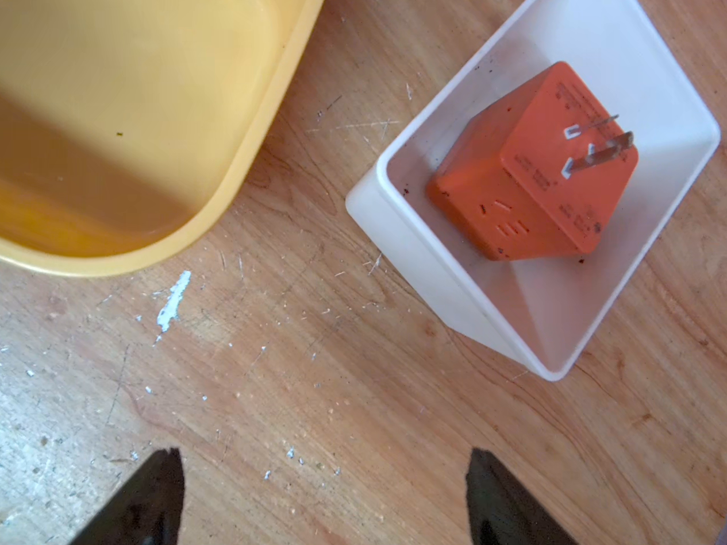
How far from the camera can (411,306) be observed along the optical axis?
220 millimetres

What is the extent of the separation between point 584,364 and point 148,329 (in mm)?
259

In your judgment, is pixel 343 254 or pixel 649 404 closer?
pixel 343 254

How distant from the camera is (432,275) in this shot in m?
0.17

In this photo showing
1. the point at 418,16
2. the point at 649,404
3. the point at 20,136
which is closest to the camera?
the point at 20,136

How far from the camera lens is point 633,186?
206 mm

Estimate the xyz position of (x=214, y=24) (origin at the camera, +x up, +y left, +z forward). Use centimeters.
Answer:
(11.6, 7.5, 18.3)

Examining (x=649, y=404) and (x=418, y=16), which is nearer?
(x=418, y=16)

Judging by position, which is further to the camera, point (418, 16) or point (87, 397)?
point (418, 16)

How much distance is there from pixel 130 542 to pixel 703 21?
1.458 feet

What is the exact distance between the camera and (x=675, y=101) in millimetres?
194

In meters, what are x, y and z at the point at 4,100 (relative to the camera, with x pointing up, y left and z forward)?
(0.070, 0.157, 0.153)

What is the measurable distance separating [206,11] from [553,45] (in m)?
0.18

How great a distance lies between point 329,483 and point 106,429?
0.11 m

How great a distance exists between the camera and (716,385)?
1.005ft

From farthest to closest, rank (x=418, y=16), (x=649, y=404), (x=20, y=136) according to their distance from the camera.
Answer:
(x=649, y=404) > (x=418, y=16) > (x=20, y=136)

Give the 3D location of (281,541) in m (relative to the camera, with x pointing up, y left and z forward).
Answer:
(-0.125, 0.042, 0.196)

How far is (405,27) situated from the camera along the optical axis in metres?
0.22

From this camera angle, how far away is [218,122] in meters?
0.18

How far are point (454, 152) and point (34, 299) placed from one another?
21.1 cm

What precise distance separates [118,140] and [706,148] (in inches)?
10.78

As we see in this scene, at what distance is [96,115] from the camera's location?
16.5 centimetres

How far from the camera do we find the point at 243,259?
18.8 cm
